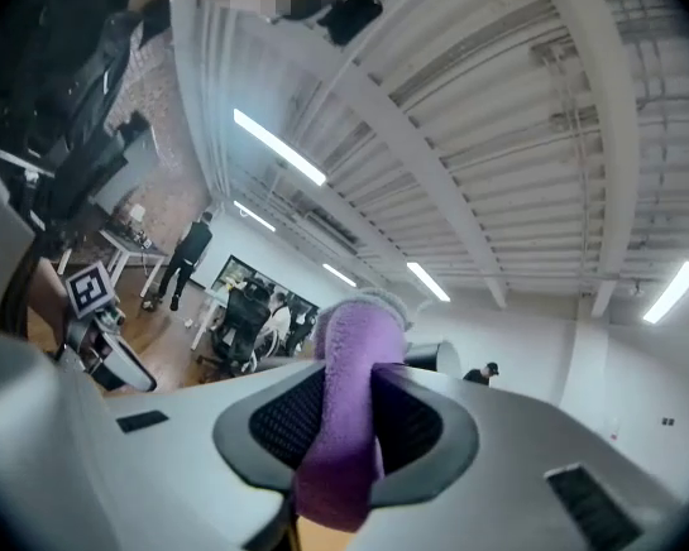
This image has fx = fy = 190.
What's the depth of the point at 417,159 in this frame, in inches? 59.9 inches or so.
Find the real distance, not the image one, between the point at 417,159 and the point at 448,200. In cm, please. I get 55.2 centimetres.
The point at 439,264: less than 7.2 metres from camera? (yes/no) Yes
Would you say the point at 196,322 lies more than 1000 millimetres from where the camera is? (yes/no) Yes
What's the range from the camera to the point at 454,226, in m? The depth is 1.902 metres.
